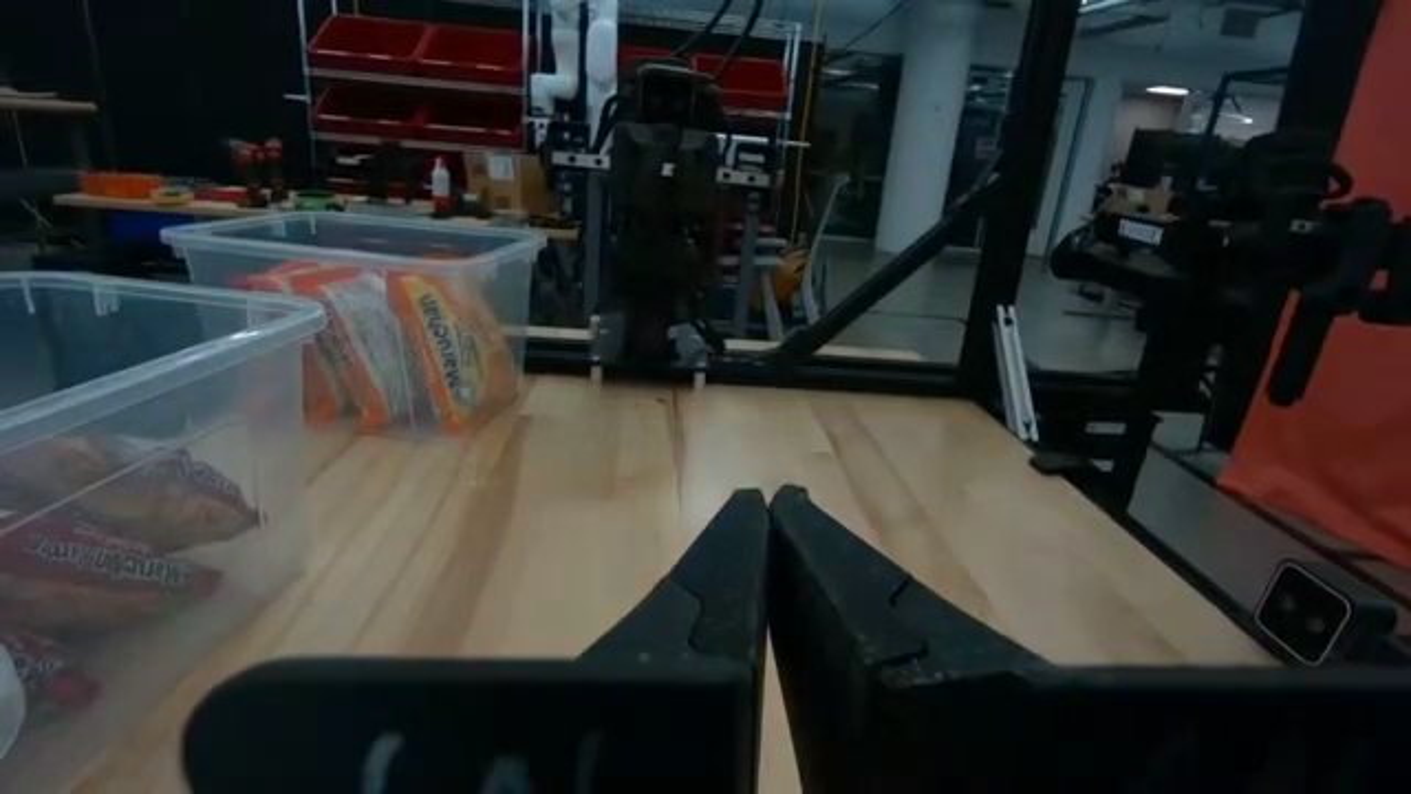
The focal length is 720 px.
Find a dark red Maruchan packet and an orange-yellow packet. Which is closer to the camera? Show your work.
Dark red Maruchan packet: at (84, 581), depth ≈ 25.8 cm
Orange-yellow packet: at (448, 320), depth ≈ 53.2 cm
Comparison: 25.8 < 53.2
Answer: dark red Maruchan packet
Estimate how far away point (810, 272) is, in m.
3.102
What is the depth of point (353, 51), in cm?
401.2
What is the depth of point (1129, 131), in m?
5.268
